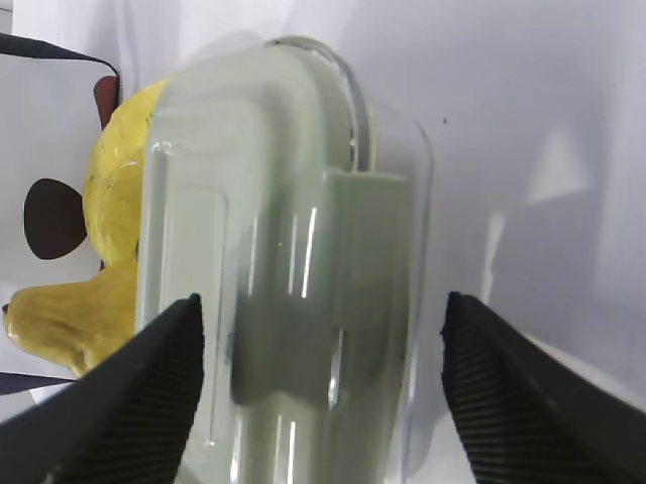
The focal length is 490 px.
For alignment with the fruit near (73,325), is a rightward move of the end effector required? No.
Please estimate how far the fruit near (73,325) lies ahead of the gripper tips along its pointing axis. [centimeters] 9.0
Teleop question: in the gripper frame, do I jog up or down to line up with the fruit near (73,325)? down
